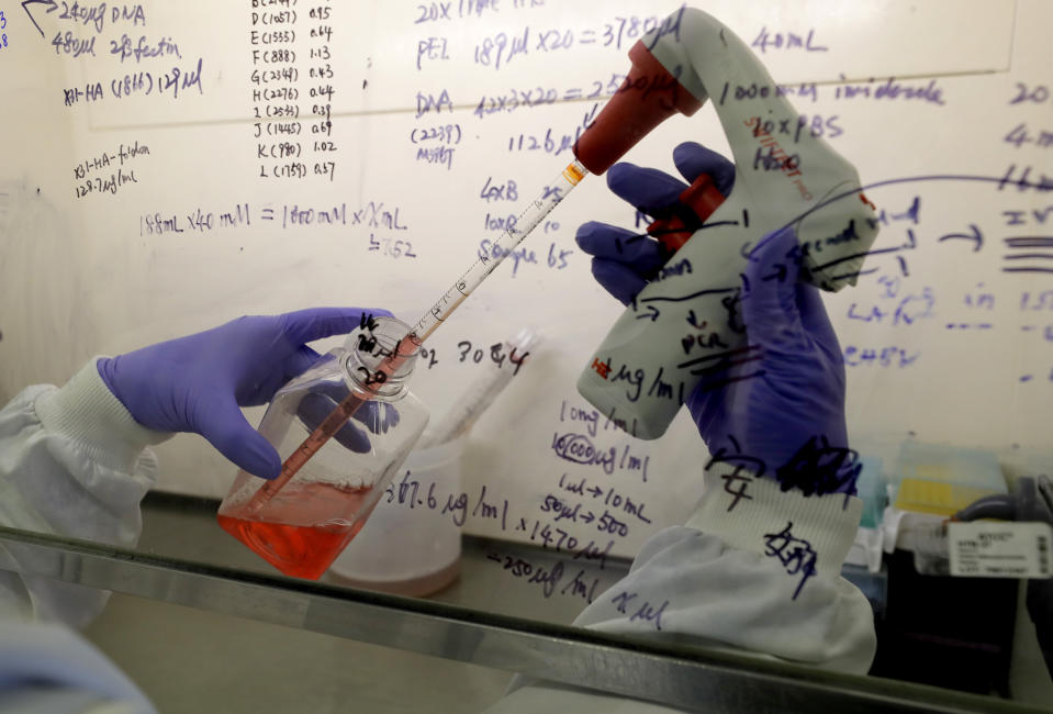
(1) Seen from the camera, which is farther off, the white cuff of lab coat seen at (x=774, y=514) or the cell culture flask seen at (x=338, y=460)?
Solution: the cell culture flask
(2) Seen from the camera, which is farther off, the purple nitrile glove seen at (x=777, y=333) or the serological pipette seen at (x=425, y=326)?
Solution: the serological pipette
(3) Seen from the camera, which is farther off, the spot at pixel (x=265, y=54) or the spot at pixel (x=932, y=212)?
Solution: the spot at pixel (x=265, y=54)
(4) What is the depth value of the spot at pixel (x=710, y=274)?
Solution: 32.7 centimeters
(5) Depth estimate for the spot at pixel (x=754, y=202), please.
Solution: 32.0 centimeters
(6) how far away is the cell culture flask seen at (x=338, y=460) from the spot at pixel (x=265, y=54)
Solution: 23.7 centimeters
